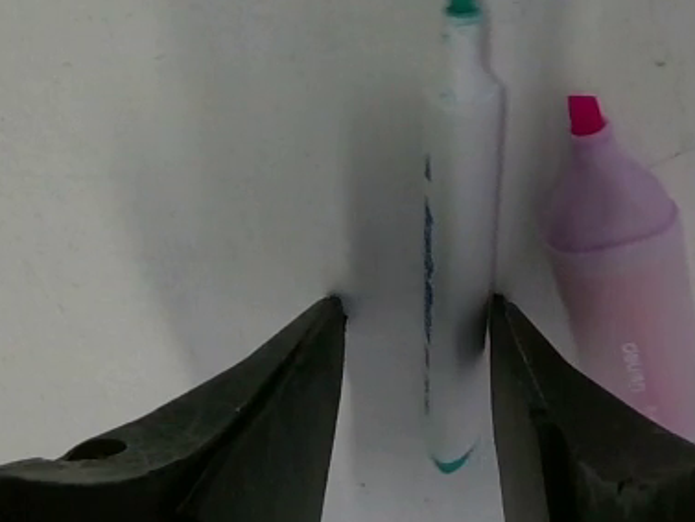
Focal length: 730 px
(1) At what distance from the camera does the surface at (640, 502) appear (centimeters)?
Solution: 4.4 cm
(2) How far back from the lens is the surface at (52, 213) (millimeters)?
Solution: 148 mm
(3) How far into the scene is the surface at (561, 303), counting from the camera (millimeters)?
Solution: 143 mm
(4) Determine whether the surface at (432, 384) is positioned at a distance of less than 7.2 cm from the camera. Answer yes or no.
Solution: no
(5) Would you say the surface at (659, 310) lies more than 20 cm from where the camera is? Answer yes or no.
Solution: no
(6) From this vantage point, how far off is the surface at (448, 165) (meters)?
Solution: 0.127 m
